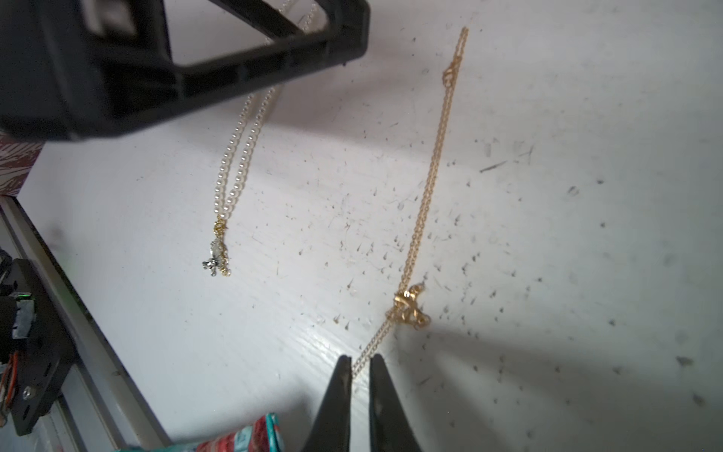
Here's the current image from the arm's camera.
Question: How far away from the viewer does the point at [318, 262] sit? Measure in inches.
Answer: 6

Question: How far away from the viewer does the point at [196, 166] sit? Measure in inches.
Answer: 8

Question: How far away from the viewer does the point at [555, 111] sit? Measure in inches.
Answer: 4

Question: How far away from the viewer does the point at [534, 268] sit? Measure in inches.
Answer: 4

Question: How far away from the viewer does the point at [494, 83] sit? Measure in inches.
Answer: 5

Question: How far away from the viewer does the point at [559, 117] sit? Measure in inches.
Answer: 4

